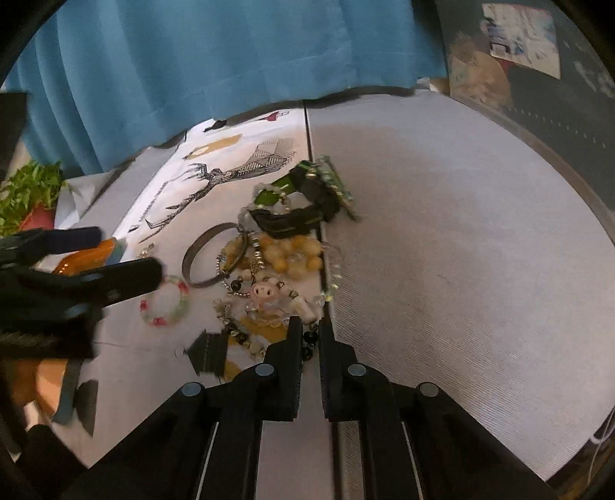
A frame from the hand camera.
farther from viewpoint the point at (510, 276) vs the point at (369, 130)	The point at (369, 130)
the point at (265, 333) camera range	5 inches
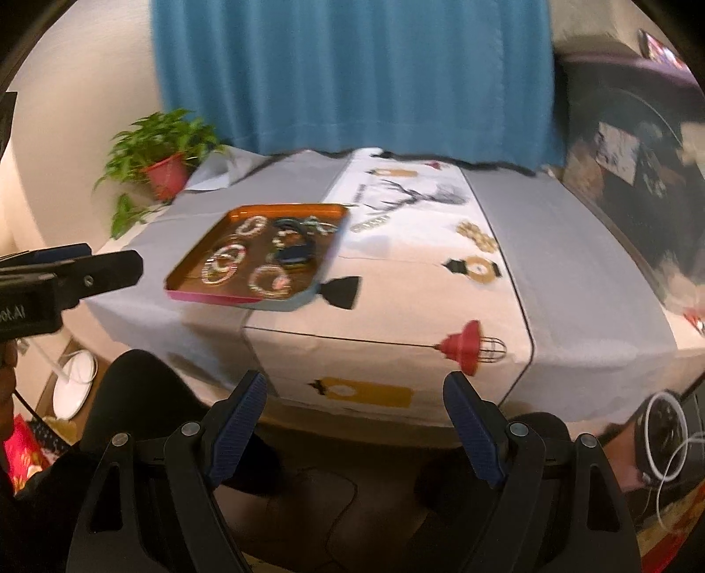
farther from viewpoint the point at (493, 221) vs the point at (235, 213)	The point at (235, 213)
the point at (418, 180) camera range	23 inches
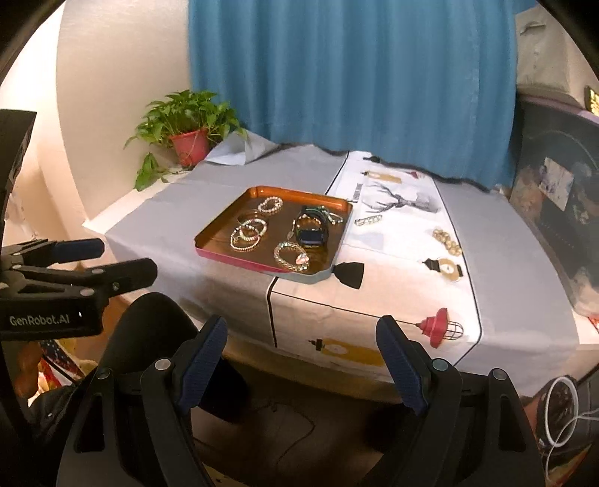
farther from viewpoint the point at (200, 220) vs the point at (436, 255)	The point at (200, 220)
the point at (235, 229) camera range	16 inches
